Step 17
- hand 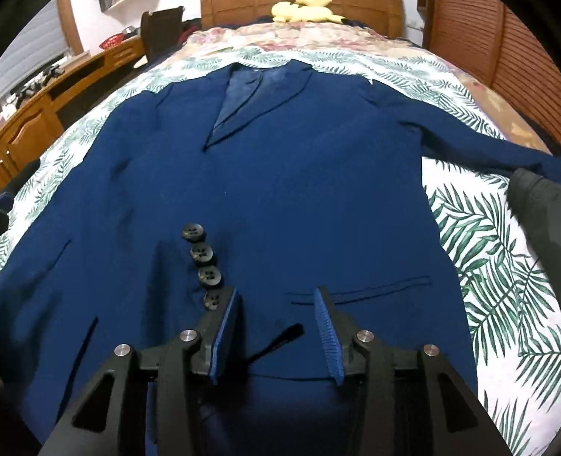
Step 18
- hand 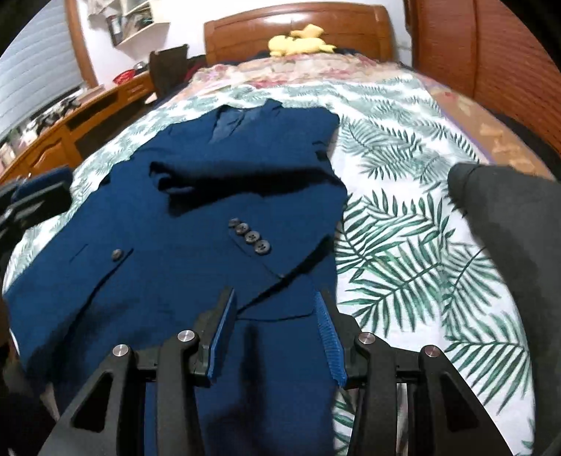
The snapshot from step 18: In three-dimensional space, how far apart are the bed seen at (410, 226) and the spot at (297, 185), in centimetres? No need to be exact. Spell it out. thirteen centimetres
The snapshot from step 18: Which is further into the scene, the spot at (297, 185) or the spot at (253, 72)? the spot at (253, 72)
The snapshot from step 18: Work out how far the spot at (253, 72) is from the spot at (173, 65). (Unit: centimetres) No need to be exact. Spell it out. fifty-seven centimetres
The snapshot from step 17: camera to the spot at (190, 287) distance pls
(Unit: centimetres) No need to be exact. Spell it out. twelve centimetres
